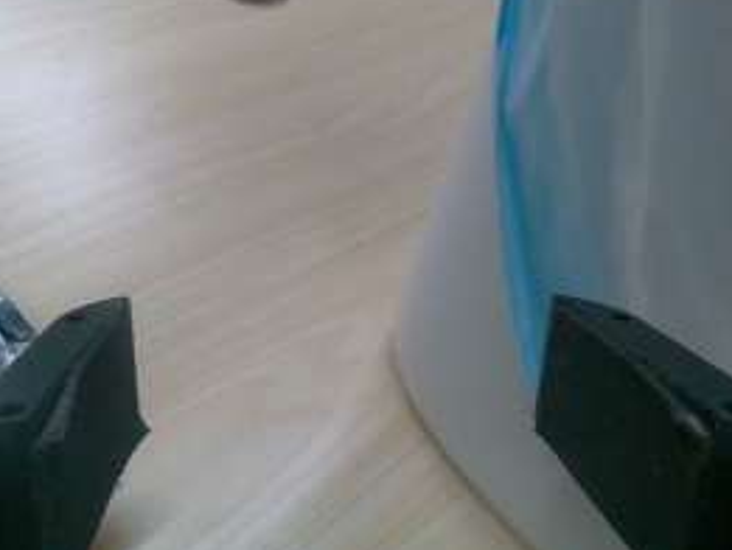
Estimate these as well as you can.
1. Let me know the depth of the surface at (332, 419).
20.6 cm, roughly.
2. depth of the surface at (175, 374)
Its depth is about 20.3 cm.
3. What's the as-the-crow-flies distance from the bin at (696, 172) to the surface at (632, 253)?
About 2.0 cm.
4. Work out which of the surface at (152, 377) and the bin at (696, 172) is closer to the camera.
The bin at (696, 172), it seems.
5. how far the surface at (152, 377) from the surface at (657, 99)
~16.5 cm
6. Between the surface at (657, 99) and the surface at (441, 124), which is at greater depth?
Probably the surface at (441, 124).
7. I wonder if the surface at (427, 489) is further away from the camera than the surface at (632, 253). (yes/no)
yes
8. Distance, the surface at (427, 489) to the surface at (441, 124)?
About 21.6 cm apart.
